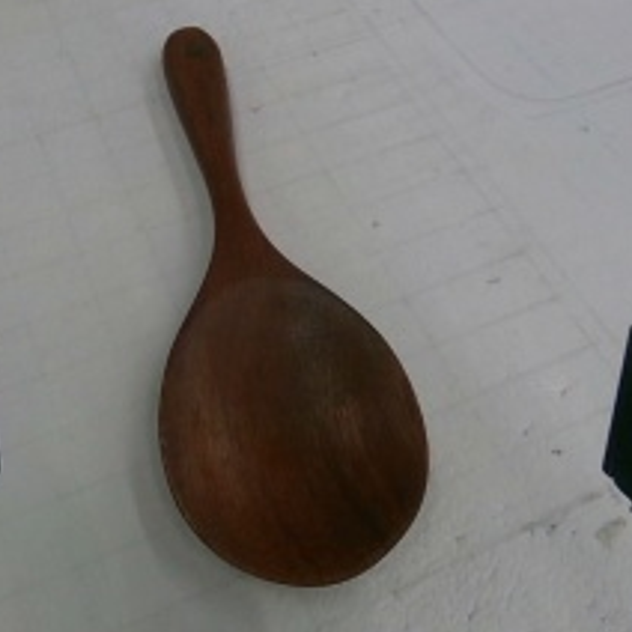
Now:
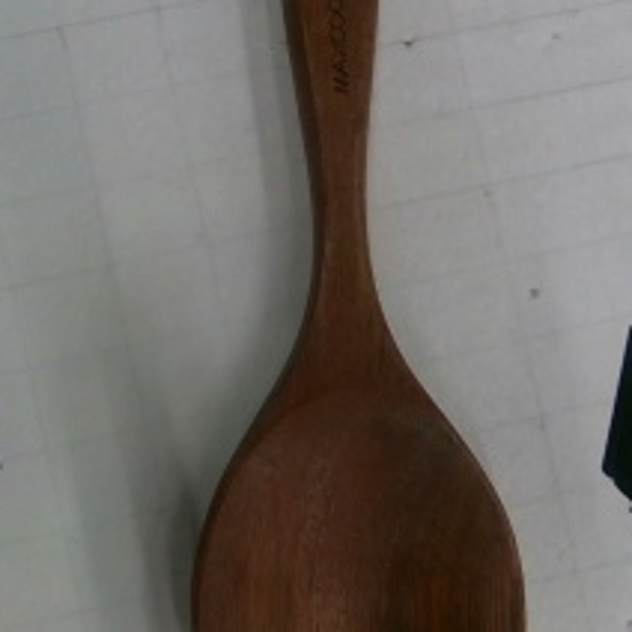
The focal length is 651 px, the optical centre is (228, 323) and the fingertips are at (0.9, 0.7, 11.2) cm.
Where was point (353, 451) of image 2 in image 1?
[261, 322]
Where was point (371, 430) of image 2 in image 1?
[270, 304]
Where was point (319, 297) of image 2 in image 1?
[217, 228]
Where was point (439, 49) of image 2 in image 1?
[275, 109]
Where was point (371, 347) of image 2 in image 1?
[257, 248]
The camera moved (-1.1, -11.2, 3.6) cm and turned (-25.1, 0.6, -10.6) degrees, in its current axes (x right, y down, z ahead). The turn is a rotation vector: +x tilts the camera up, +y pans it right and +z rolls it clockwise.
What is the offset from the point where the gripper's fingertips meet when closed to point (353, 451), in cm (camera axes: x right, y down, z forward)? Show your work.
Same point in image 1: (261, 322)
Lens distortion: small
With the camera's turn undone = (261, 322) rotated by (25.1, -0.6, 10.6) degrees = (285, 25)
Disparity in y = 25 - 451 = -426 px
Pixels from centre = 25 - 323 = -298 px
Depth = (focal length * move down - pixels from centre * move ahead) / disparity = (651 * (-11.2) - (-298) * 3.6) / (-426) = (-7291.2 - (-1072.8)) / (-426) = -6218.4 / (-426) = 14.6 cm
Right of the camera = (x - centre x) * depth / focal length = (353 - 228) * 14.6 / 651 = 2.8 cm
Down from the camera = (y - centre y) * depth / focal length = (451 - 323) * 14.6 / 651 = 2.9 cm
From the fingertips = (right, down, depth) - fingertips = (2.8, 2.9, 14.6) - (0.9, 0.7, 11.2) = (1.9, 2.2, 3.4) cm
Between the fingers? no
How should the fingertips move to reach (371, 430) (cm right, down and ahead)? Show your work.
Same point in image 1: (270, 304)
Lens distortion: small
With the camera's turn undone = (270, 304) rotated by (25.1, -0.6, 10.6) degrees = (299, 6)
Disparity in y = 6 - 430 = -424 px
Pixels from centre = 6 - 323 = -317 px
Depth = (focal length * move down - pixels from centre * move ahead) / disparity = (651 * (-11.2) - (-317) * 3.6) / (-424) = (-7291.2 - (-1141.2)) / (-424) = -6150 / (-424) = 14.5 cm
Right of the camera = (x - centre x) * depth / focal length = (371 - 228) * 14.5 / 651 = 3.2 cm
Down from the camera = (y - centre y) * depth / focal length = (430 - 323) * 14.5 / 651 = 2.4 cm
From the fingertips = (right, down, depth) - fingertips = (3.2, 2.4, 14.5) - (0.9, 0.7, 11.2) = (2.3, 1.7, 3.3) cm
Between the fingers? no
